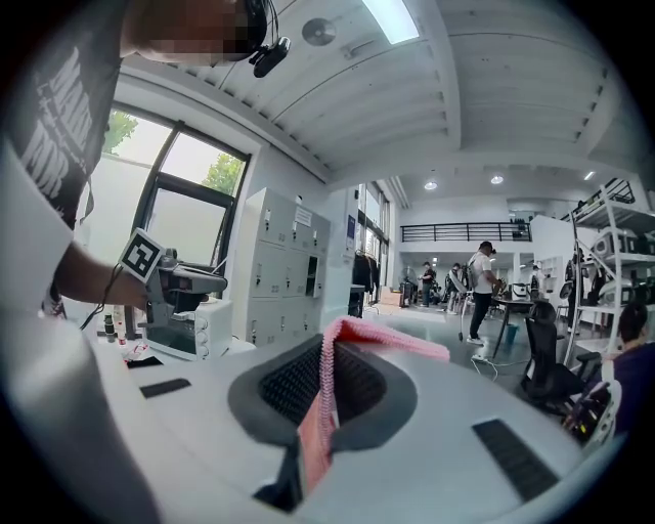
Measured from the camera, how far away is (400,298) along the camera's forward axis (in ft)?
15.643

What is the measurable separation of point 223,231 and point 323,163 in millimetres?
1730

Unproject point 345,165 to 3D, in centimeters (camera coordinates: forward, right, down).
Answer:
(215.9, 28.3, -145.7)

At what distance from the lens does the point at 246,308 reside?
1061mm

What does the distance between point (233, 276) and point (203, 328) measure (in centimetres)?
85.1

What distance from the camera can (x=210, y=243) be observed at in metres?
1.513

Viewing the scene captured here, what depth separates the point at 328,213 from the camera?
2488 mm

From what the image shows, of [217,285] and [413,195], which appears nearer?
[217,285]

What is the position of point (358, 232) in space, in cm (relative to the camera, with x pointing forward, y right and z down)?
(399.2, 83.5, -71.0)

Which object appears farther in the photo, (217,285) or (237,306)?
(237,306)

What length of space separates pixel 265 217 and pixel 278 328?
95.0cm

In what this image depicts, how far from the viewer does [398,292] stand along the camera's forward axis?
5.001 m

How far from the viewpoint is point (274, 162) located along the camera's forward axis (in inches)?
64.64

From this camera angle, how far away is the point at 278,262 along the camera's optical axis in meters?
1.270

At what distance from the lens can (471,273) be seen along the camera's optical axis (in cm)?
182.1

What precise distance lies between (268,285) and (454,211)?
267.89 inches

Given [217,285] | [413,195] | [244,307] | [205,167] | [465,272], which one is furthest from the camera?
[413,195]

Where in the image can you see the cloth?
(330, 387)
